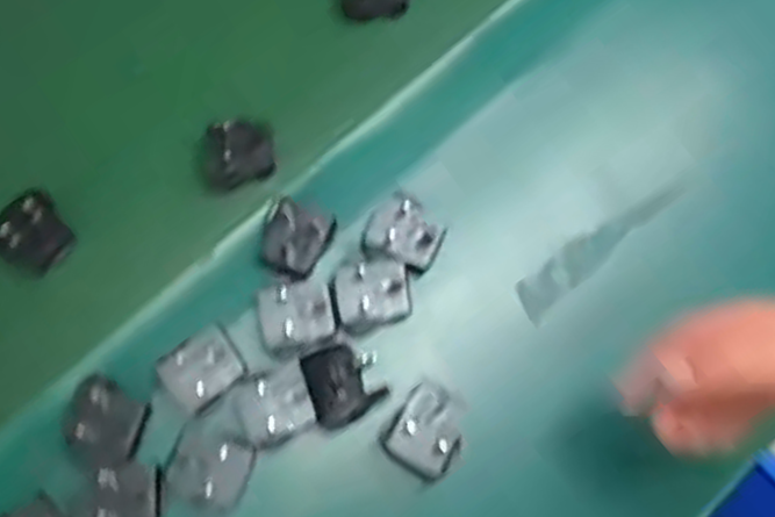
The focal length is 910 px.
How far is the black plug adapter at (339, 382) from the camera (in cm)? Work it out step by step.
Edge pixels: (328, 346), (357, 420)
Physical size ≈ 5.1 cm
Size in the image = sqrt((357 - 328)^2 + (420 - 346)^2) = 79 px
Distance from the camera = focal length * physical size / size in the image = 910 * 5.1 / 79 = 58.7 cm
